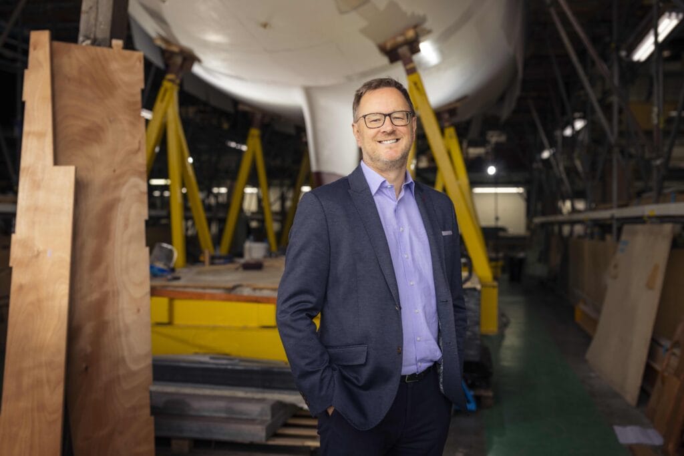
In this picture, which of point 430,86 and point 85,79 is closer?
point 85,79

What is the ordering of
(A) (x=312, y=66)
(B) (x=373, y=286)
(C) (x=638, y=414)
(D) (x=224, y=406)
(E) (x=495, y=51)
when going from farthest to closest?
(E) (x=495, y=51) → (A) (x=312, y=66) → (C) (x=638, y=414) → (D) (x=224, y=406) → (B) (x=373, y=286)

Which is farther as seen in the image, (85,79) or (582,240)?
(582,240)

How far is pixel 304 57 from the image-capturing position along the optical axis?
4.53 meters

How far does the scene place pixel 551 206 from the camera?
13688mm

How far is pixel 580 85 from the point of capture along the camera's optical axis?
377 inches

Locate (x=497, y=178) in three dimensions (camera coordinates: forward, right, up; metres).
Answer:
(22.88, 7.04, 2.23)

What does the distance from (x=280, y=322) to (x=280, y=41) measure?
327 centimetres

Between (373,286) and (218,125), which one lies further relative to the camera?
(218,125)

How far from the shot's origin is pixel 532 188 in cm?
1453

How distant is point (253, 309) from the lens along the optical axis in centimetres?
386

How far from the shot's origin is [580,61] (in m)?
9.72

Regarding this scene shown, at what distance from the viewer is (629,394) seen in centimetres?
416

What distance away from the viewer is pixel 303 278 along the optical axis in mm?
1589

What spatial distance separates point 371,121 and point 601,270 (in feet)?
19.7

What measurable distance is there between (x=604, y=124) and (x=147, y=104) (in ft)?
31.0

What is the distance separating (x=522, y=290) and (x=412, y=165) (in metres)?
5.17

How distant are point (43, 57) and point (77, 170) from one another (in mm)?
529

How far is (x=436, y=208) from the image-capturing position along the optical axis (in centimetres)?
190

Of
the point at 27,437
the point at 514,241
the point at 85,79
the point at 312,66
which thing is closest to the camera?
the point at 27,437

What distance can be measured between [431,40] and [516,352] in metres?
3.49

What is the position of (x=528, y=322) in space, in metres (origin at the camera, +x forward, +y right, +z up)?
(7.37, 2.71, -1.37)

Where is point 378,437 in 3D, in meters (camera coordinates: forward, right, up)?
(1.62, 0.12, -0.67)
